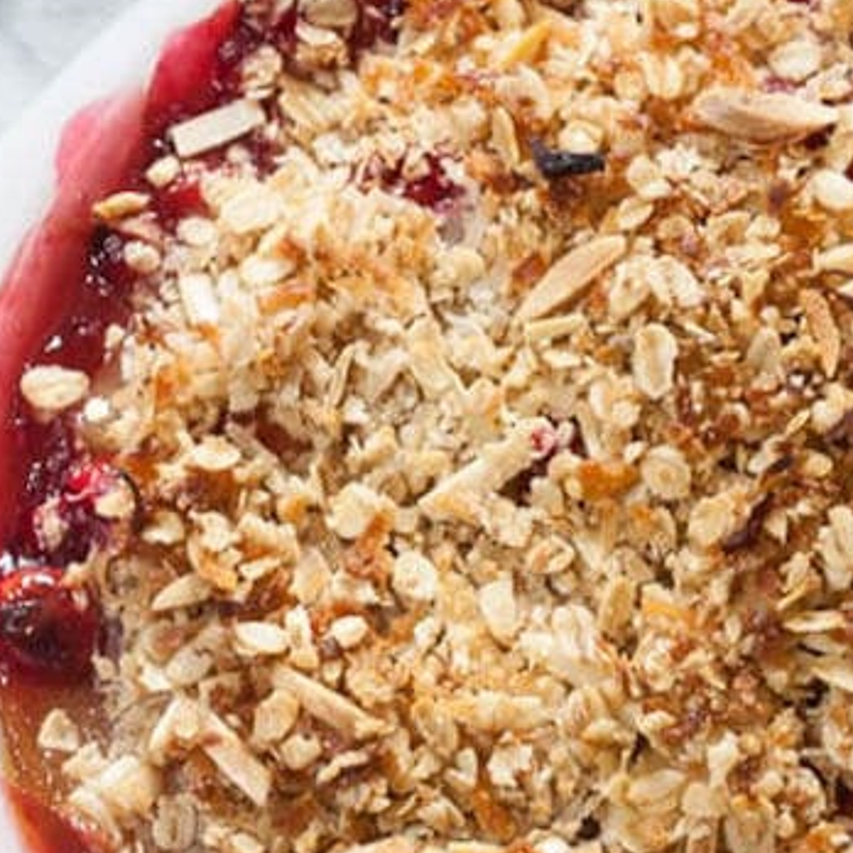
Camera distance of the sliced almond at (x=761, y=116) in centimeters?
62.4

How long is the sliced almond at (x=761, y=116), measured along its longest visible side in centimeters?
1.8

Looking at the sliced almond at (x=761, y=116), how wide is it in centimeters?
0.6

